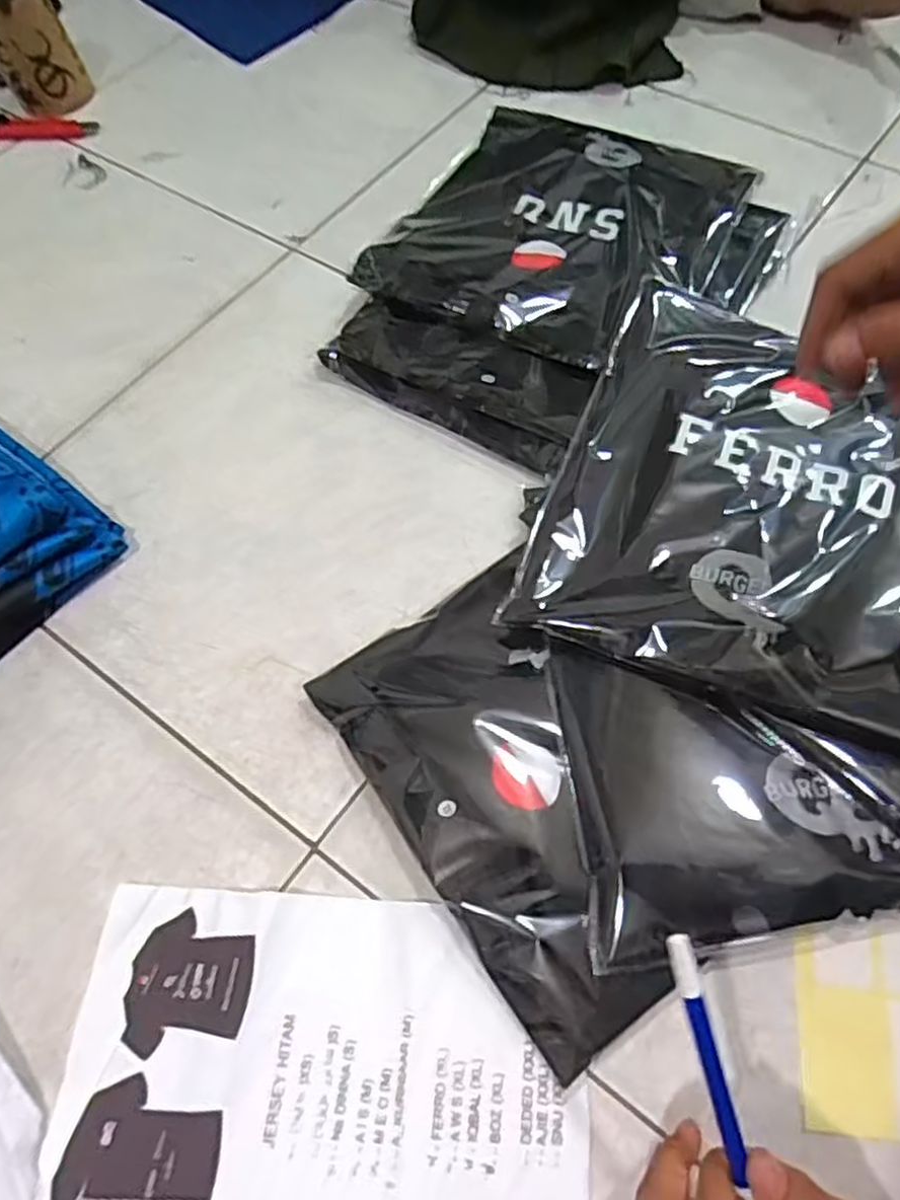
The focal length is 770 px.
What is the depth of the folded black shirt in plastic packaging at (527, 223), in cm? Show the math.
Edge pixels: (349, 277), (756, 172)
True size ≈ 38.0 cm
Apparent size = √((756 - 349)² + (277 - 172)²) = 420 px
Depth = focal length × true size / apparent size = 770 × 38.0 / 420 = 69.7 cm
